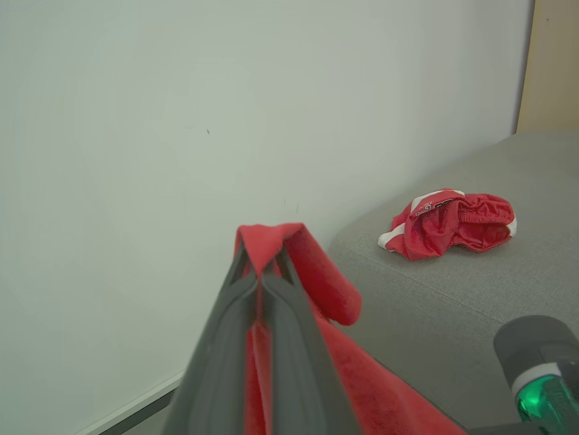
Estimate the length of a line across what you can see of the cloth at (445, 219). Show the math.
Physical size: about 10.2 cm
Endpoints: (441, 190), (449, 248)
Size in pixels = sqrt((449 - 441)^2 + (248 - 190)^2) = 59 px
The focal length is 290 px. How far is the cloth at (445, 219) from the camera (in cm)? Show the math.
Distance from the camera = focal length * physical size / size in pixels = 290 * 10.2 / 59 = 50.1 cm
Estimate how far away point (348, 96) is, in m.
0.736
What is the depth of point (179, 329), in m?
0.681
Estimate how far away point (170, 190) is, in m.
0.568
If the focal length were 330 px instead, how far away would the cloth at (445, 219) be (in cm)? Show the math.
Distance from the camera = focal length * physical size / size in pixels = 330 * 10.2 / 59 = 57.1 cm
